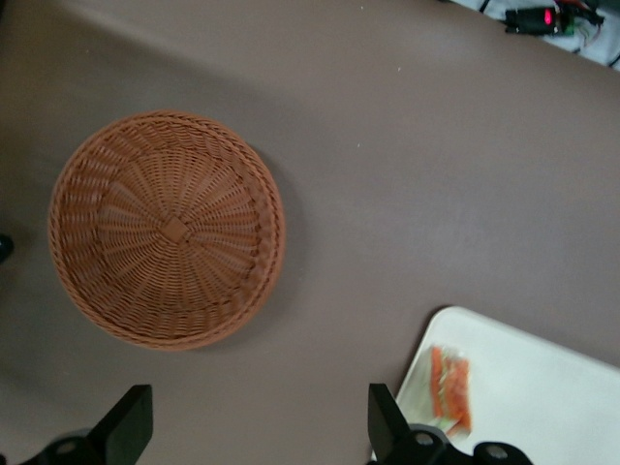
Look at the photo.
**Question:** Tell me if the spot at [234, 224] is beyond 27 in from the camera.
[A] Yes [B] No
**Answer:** B

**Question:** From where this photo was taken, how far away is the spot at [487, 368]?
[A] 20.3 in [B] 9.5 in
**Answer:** A

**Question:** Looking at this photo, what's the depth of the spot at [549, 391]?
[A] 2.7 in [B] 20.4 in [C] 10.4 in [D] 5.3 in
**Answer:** B

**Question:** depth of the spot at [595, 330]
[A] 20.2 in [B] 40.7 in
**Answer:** A

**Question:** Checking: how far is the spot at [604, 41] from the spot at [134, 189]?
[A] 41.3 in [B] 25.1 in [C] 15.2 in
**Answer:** B

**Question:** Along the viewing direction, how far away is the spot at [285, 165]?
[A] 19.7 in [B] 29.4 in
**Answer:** A

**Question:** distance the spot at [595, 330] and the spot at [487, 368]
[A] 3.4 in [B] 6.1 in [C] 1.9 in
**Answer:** B

